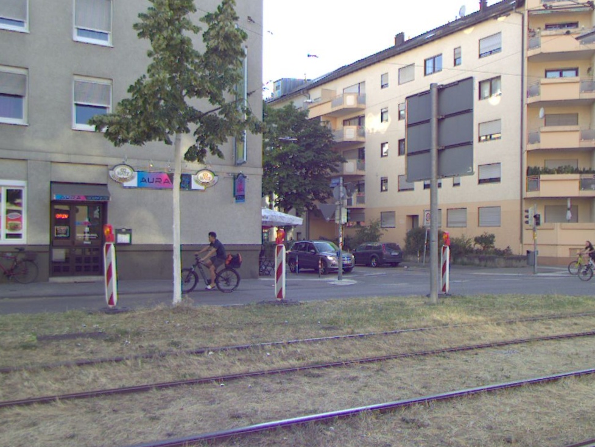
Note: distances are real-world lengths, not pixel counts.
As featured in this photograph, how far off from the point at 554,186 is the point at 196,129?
101 feet

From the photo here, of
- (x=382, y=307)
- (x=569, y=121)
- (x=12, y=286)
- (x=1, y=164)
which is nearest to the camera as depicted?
(x=382, y=307)

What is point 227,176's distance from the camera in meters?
21.8

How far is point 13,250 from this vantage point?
18.1 m

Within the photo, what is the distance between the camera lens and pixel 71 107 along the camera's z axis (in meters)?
23.8

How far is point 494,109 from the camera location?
39.4 m

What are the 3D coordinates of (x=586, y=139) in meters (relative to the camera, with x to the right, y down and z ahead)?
(16.99, -4.76, 34.88)

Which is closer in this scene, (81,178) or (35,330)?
(35,330)

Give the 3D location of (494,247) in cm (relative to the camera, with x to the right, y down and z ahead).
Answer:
(1181, 138, 3561)

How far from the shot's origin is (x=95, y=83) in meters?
19.7

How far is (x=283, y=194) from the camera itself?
157 ft

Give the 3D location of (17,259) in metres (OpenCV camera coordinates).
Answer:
(-8.36, 1.04, 18.10)

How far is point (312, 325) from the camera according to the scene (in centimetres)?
886

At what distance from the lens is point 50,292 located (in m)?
15.8

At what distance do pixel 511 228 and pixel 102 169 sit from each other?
2736 centimetres

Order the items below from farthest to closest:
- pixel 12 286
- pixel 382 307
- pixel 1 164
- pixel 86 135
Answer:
pixel 86 135, pixel 1 164, pixel 12 286, pixel 382 307

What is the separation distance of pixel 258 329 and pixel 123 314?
7.79 ft

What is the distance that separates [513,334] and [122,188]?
14.8 meters

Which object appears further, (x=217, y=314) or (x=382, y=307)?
(x=382, y=307)

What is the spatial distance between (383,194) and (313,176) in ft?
19.8

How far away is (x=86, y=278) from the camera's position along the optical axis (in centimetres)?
1876

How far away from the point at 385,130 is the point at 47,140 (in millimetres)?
34320

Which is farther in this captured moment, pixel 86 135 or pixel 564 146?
pixel 564 146
